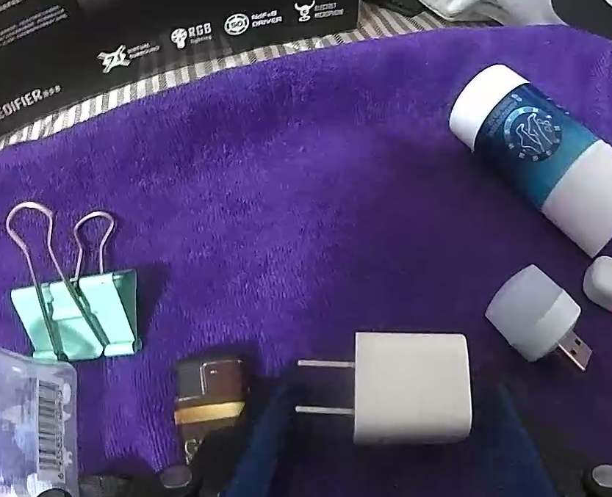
Q1. From this vantage point, how far off is point 582,277? (in centimeters)
A1. 14 cm.

Q2. How far off is point 388,48 from whoever took this picture? (in centimeters)
A2. 16 cm.

Q3. Which is at less depth: point 175,265 or point 314,4?
A3. Point 175,265.

Q4. Please identify which of point 101,388 and point 505,22 is nearest the camera.
A4. Point 101,388.

